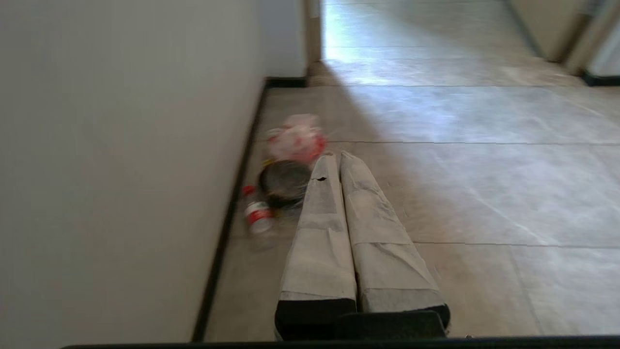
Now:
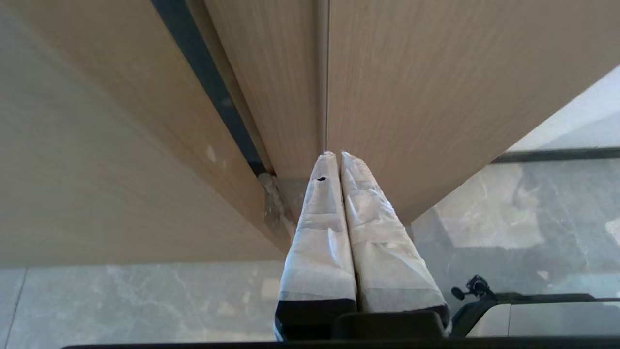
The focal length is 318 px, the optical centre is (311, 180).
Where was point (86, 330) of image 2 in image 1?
out of view
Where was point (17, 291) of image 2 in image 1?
out of view
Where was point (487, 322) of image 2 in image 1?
out of view
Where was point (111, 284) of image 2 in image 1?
out of view
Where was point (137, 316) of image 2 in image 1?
out of view
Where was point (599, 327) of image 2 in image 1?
out of view
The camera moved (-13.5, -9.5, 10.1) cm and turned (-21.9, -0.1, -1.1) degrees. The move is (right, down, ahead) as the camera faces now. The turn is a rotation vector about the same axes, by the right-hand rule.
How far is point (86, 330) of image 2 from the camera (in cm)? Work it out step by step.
In image 1: out of view, so can't triangulate
Depth by eye ≈ 66.3 cm
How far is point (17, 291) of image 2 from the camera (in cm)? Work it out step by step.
In image 1: out of view, so can't triangulate
Depth by eye ≈ 69.9 cm
